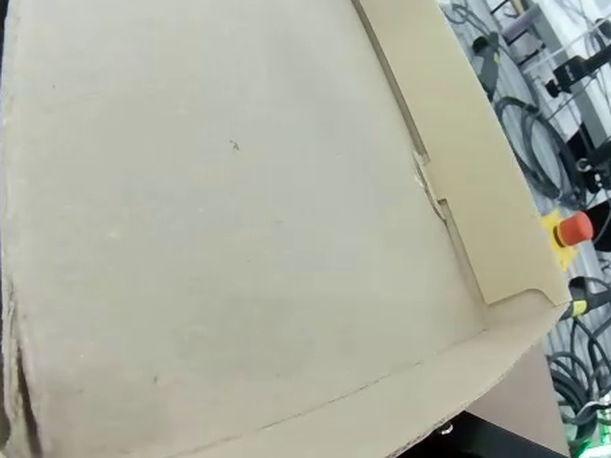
ok so the point at 267,156 and the point at 489,137, which one is further away from the camera in this shot
Answer:
I'd go with the point at 489,137.
For this image, is the camera closer to the point at 486,120 or not, when compared with the point at 144,169? Reply YES or NO.
Answer:
NO.
Depth of the point at 104,39 from the viewer?
Answer:
I'd say 10.4 cm.
